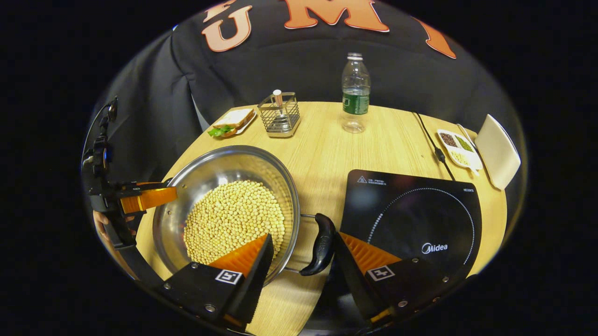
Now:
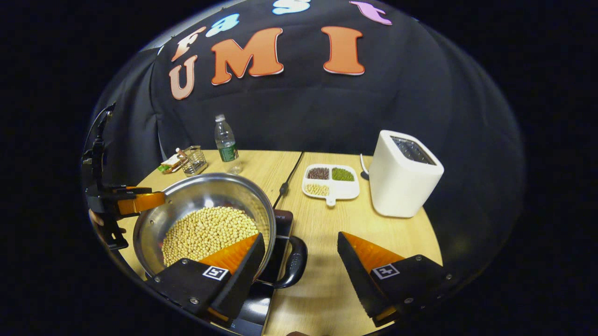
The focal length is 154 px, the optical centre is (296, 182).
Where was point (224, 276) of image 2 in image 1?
on the gripper
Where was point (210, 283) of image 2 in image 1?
on the gripper
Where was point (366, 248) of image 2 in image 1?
on the gripper
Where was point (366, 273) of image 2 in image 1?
on the gripper
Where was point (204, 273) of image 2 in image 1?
on the gripper
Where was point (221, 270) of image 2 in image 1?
on the gripper
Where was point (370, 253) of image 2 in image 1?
on the gripper
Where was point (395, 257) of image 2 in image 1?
on the gripper
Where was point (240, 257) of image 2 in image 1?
on the gripper
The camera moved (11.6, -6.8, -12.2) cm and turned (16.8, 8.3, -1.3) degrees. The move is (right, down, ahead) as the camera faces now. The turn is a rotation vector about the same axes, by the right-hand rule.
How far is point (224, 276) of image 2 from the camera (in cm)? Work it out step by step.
Same point in image 1: it moves with the camera, so can't triangulate
Estimated depth ≈ 6.8 cm
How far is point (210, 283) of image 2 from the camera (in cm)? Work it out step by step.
Same point in image 1: it moves with the camera, so can't triangulate
Estimated depth ≈ 5.6 cm
